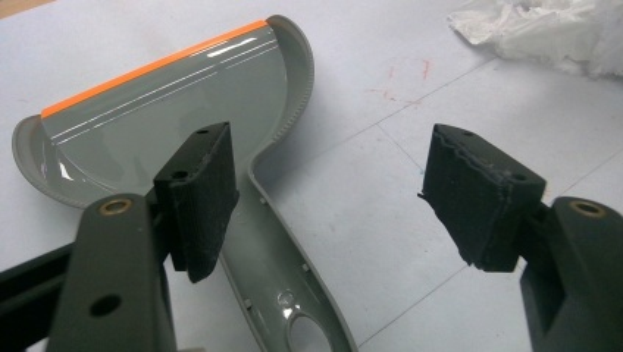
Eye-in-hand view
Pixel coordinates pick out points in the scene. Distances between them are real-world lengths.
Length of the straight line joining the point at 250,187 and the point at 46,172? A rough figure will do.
14 cm.
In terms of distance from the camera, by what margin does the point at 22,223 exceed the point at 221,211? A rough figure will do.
9 cm.
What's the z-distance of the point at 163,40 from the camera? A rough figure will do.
26 cm.
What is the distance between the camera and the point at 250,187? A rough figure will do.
15 cm.
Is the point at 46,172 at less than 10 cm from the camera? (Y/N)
N.
